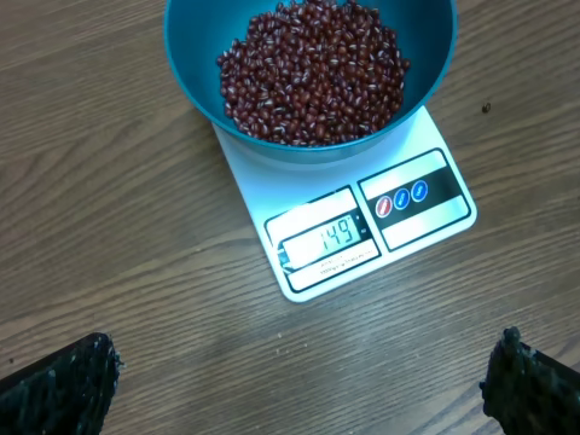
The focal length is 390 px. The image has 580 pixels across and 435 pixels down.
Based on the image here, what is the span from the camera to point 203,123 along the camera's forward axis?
0.33 metres

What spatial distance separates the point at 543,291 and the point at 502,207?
68mm

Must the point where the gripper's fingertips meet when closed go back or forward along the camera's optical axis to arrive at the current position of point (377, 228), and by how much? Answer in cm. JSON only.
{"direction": "forward", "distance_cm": 18.3}

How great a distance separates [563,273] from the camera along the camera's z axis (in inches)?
10.90

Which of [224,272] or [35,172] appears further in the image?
[35,172]

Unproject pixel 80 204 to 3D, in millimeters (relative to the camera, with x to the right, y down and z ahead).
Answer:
(-164, -10, 314)

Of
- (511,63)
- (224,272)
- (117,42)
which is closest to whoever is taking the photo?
(224,272)

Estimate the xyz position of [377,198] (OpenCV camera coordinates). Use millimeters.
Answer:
(63, -13, 280)

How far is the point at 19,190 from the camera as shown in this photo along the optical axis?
321 mm

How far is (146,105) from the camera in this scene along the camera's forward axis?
0.33 m

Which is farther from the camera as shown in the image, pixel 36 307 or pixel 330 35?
pixel 36 307

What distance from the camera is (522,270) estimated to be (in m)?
0.28

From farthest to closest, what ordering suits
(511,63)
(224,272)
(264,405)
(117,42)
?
(117,42)
(511,63)
(224,272)
(264,405)

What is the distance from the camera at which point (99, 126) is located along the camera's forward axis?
0.33 meters

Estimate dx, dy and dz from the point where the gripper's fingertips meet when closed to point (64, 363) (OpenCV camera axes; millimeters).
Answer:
(-48, -6, -17)

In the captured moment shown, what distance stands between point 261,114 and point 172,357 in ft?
0.59

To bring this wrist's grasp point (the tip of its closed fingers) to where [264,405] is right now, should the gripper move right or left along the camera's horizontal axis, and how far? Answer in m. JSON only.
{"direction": "left", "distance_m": 0.021}

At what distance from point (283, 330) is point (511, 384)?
209mm

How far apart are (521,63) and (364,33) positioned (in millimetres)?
151

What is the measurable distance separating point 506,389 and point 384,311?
0.20 meters

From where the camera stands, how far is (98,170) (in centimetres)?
32.1

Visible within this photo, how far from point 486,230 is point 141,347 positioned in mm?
267

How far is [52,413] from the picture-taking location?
2.97 inches

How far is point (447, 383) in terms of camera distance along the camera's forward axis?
0.868 ft

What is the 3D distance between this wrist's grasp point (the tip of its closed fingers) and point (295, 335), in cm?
19.1

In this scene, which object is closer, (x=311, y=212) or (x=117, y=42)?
(x=311, y=212)

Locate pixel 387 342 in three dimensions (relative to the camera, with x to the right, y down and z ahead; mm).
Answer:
(69, 88, 274)
